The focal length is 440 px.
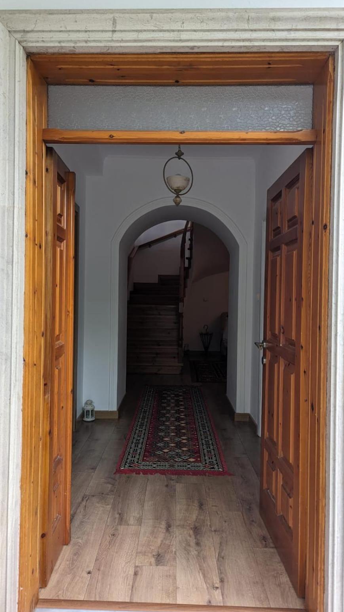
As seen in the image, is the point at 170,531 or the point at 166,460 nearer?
the point at 170,531

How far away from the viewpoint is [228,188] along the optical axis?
5.18 meters

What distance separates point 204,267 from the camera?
425 inches

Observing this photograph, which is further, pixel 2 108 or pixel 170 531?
pixel 170 531

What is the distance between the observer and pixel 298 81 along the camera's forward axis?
6.24 ft

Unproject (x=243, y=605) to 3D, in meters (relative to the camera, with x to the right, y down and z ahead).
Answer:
(0.33, 1.38, 2.05)

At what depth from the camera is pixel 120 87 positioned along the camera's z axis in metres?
1.92

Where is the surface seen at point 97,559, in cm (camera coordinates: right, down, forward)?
(-41, 139, 242)

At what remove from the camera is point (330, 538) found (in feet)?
5.71

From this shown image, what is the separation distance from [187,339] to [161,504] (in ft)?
27.0

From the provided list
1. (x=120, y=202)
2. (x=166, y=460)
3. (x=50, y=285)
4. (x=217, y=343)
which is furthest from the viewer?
(x=217, y=343)

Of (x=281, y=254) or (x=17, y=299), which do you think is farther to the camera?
(x=281, y=254)

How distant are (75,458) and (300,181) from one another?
10.0ft

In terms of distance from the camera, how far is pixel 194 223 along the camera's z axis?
10.2 m

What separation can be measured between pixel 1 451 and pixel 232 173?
4290 mm

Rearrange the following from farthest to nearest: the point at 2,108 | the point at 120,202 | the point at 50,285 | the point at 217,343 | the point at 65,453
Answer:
1. the point at 217,343
2. the point at 120,202
3. the point at 65,453
4. the point at 50,285
5. the point at 2,108

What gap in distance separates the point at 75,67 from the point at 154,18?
1.25 ft

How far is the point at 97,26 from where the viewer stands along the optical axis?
1.71 metres

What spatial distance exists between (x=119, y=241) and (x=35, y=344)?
134 inches

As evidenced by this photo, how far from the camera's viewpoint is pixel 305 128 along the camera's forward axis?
6.27ft

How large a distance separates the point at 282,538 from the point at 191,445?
2.07 meters

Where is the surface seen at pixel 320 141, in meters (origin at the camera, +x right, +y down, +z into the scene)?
(0.62, -0.69, 1.84)

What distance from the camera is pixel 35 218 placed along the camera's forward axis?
189cm
